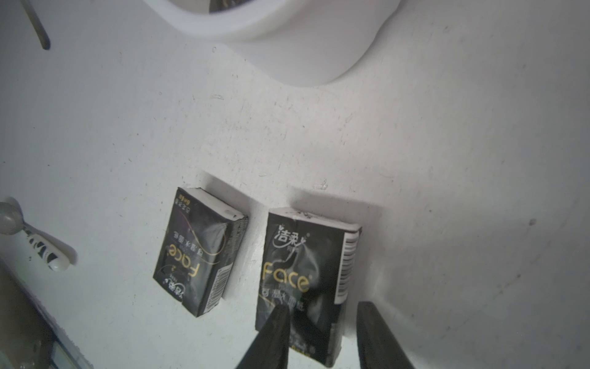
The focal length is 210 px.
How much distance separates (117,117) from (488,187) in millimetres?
275

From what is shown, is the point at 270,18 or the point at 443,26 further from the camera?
the point at 443,26

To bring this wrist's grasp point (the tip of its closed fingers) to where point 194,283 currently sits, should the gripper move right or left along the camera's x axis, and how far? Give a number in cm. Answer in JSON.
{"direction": "left", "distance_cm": 7.1}

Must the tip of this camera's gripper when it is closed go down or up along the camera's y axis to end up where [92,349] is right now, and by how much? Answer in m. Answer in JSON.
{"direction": "down", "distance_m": 0.097}

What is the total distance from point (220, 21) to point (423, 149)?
0.095 meters

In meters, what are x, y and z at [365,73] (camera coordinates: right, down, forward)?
(0.033, -0.057, 0.108)

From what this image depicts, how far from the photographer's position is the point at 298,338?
98 millimetres

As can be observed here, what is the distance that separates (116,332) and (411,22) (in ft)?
1.037

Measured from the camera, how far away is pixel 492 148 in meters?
0.090

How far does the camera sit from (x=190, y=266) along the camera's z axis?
12.7cm

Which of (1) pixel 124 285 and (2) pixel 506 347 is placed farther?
(1) pixel 124 285

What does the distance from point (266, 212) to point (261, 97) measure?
69 millimetres

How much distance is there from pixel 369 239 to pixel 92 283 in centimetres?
27.0

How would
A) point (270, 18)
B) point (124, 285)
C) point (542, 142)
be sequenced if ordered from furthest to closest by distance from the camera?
point (124, 285) → point (542, 142) → point (270, 18)

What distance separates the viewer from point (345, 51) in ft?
0.296

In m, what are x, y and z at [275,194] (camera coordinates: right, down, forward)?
(-0.017, 0.002, 0.129)

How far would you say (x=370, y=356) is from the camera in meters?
0.071

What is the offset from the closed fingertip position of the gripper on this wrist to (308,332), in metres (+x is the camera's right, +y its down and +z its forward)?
(-0.003, 0.011, 0.002)

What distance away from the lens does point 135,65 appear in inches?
7.01

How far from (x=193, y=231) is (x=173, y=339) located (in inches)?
4.07

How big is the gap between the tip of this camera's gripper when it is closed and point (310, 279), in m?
0.013

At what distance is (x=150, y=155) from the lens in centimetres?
17.2

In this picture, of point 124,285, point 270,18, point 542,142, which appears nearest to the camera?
point 270,18

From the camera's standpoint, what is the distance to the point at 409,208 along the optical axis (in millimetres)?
102

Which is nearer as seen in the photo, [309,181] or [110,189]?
[309,181]

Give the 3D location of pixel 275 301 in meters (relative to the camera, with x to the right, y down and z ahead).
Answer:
(-0.014, 0.051, 0.102)

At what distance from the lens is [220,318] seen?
0.147 meters
